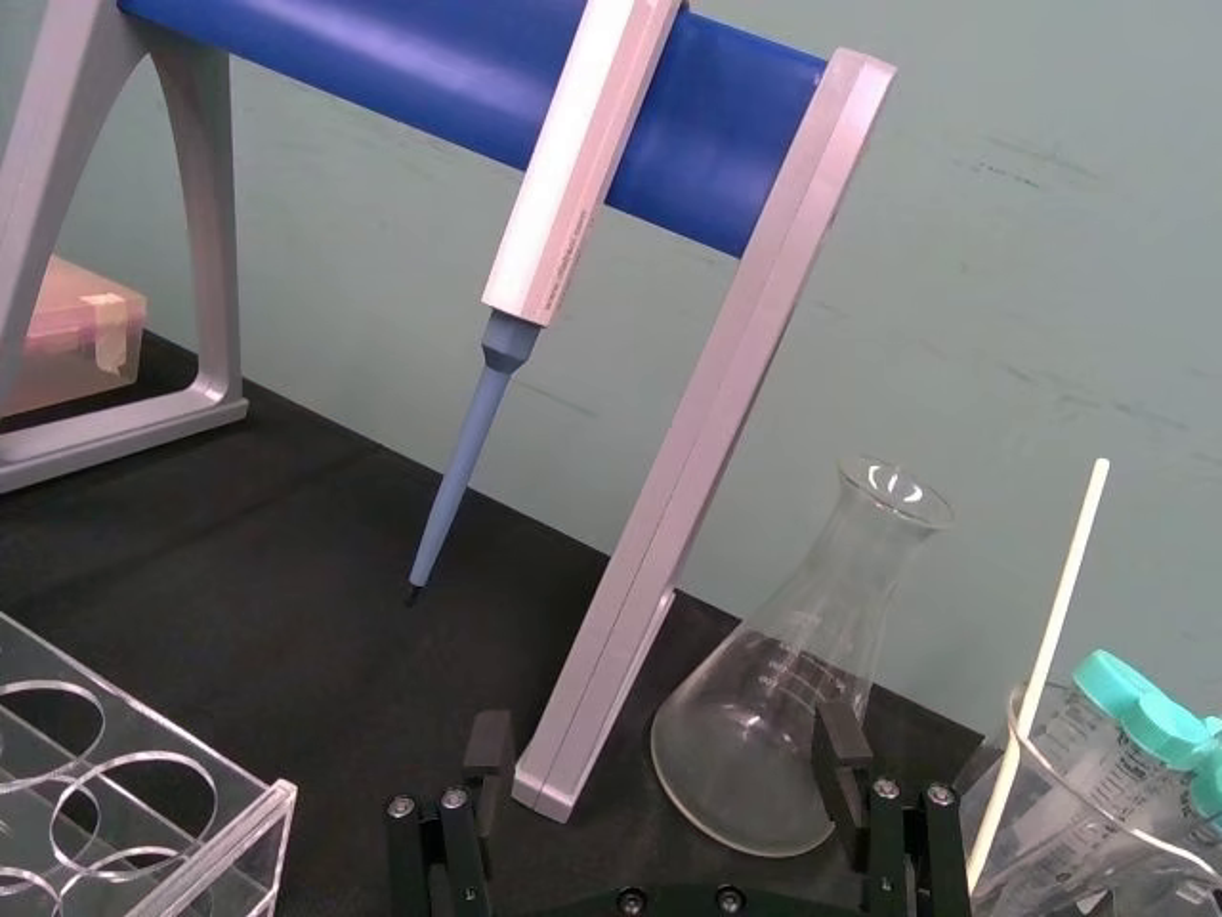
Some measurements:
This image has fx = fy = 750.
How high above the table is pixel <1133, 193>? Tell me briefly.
Its height is 294mm.
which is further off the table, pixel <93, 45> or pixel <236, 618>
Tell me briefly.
Pixel <93, 45> is higher.
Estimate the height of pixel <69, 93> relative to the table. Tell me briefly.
Its height is 172mm.
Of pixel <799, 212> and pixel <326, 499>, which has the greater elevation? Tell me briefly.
Pixel <799, 212> is higher.
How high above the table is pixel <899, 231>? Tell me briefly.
Its height is 213mm.
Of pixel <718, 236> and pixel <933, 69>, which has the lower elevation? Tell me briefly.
Pixel <718, 236> is lower.
